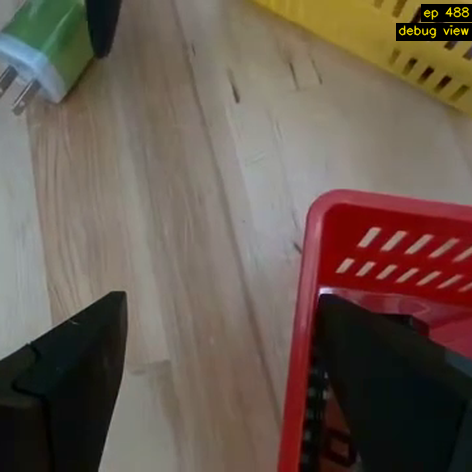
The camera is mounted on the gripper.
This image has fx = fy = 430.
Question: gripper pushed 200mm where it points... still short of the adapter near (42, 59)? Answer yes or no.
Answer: no

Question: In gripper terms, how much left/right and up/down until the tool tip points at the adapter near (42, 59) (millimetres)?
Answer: left: 66mm / up: 63mm

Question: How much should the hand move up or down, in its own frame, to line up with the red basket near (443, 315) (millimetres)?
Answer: down: 24mm

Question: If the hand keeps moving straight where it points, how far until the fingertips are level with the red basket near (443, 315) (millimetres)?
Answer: 39mm

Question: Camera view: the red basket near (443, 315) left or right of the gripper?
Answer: right

